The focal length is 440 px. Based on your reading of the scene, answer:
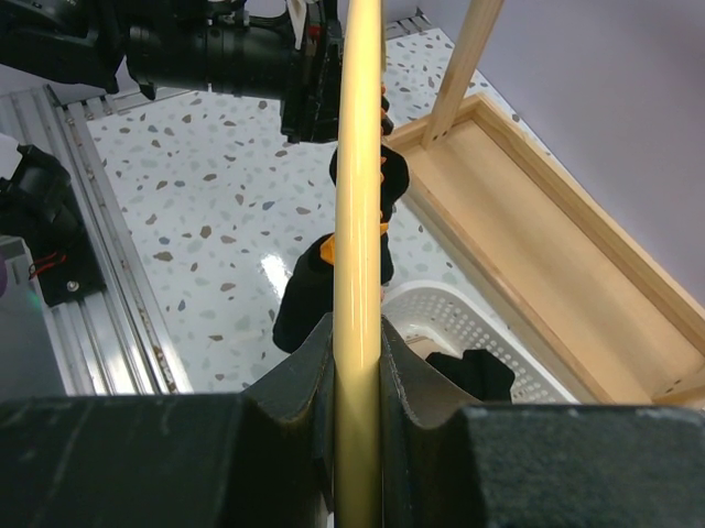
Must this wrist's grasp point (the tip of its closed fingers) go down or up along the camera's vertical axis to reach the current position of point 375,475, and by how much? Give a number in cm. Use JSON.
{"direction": "down", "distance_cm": 2.8}

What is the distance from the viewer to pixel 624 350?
61.8 cm

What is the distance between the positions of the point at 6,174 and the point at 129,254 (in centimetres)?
17.3

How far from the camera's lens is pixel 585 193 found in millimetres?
689

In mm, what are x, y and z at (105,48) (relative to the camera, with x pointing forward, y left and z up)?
(287, 172, 149)

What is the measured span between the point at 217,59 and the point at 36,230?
361 mm

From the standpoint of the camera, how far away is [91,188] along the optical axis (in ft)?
2.07

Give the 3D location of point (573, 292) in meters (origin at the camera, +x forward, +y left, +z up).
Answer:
(0.651, -0.320, -0.032)

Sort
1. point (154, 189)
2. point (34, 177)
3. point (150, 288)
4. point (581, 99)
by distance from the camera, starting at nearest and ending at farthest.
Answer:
point (34, 177) → point (150, 288) → point (154, 189) → point (581, 99)

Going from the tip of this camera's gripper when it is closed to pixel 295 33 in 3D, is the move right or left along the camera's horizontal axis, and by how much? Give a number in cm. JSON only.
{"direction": "left", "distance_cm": 4.4}

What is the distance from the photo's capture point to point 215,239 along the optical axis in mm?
621

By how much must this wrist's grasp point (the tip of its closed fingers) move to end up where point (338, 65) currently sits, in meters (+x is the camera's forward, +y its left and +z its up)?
(0.156, 0.015, 0.164)

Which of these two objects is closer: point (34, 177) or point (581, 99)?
point (34, 177)

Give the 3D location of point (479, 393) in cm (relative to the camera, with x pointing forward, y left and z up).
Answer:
(46.6, -12.8, -13.2)

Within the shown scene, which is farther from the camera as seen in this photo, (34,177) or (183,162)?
(183,162)

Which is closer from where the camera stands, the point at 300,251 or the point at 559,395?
the point at 559,395

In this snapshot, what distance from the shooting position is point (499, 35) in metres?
0.79

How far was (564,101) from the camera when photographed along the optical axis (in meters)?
0.73

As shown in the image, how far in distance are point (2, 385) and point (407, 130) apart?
0.64 meters

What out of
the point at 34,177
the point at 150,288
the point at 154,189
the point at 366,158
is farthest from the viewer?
the point at 154,189

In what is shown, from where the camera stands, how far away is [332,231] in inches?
25.63

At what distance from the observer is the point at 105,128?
2.240ft

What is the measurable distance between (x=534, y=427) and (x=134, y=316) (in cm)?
60.7

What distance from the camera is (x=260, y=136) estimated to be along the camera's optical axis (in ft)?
2.34

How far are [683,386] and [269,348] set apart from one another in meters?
0.54

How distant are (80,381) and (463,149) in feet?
2.17

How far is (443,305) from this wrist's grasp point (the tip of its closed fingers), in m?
0.42
